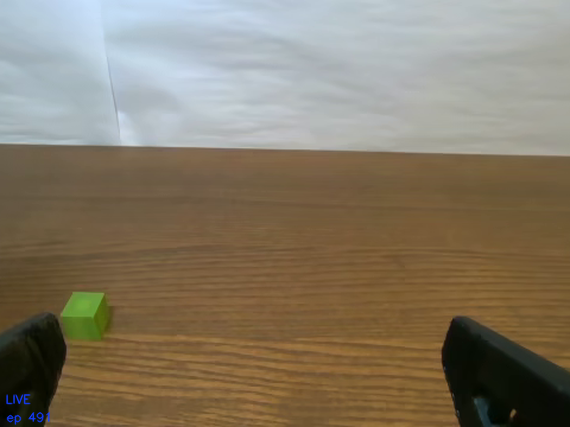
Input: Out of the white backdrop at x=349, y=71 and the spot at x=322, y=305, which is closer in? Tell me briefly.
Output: The spot at x=322, y=305 is closer to the camera.
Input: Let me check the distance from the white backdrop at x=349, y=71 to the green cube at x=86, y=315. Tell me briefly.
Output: My estimate is 48.5 cm.
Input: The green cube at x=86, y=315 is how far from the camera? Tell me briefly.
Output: The depth is 28.9 cm.
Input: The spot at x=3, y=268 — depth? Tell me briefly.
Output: Around 36.0 cm.
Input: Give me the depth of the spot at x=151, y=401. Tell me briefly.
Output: Maybe 25.9 cm.
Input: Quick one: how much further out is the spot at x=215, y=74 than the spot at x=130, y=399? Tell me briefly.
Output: 31.8 cm more distance.
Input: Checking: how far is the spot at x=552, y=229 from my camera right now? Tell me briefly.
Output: 48.9 cm, roughly.
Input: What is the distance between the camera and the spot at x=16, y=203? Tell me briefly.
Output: Roughly 46.0 cm from the viewpoint.
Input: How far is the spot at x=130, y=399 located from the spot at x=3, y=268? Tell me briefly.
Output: Looks like 21.3 cm.
